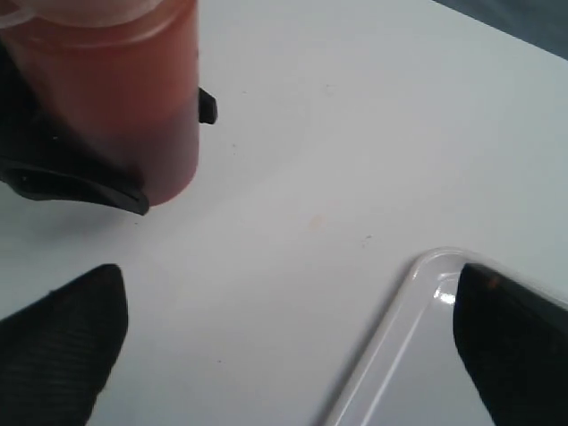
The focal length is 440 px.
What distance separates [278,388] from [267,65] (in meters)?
0.32

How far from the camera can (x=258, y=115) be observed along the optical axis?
41.4 centimetres

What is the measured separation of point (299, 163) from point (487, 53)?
24.5 centimetres

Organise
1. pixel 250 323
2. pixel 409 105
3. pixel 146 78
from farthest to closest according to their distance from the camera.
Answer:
pixel 409 105 > pixel 250 323 > pixel 146 78

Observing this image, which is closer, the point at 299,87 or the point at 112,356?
the point at 112,356

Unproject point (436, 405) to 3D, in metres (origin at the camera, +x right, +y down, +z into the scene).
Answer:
(0.088, 0.111, 0.262)

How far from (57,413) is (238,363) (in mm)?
198

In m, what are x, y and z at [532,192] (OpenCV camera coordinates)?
(0.194, -0.016, 0.346)

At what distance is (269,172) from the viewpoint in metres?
0.37

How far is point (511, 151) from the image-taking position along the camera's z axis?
14.67 inches

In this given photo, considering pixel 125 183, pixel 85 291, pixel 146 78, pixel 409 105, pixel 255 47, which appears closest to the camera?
pixel 85 291

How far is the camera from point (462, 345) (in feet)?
0.39

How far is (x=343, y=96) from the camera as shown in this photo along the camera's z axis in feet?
1.40

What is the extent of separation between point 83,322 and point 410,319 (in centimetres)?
23.3

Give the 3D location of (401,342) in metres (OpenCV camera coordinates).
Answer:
(0.074, 0.081, 0.282)

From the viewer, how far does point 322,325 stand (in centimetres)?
29.2

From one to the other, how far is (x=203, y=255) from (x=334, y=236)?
0.10 meters

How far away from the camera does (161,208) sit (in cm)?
35.5

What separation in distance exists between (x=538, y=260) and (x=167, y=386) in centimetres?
26.1

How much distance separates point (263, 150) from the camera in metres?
0.39

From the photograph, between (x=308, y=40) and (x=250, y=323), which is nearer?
(x=250, y=323)

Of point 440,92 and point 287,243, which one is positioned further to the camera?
point 440,92

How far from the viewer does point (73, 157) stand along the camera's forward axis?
0.680 feet
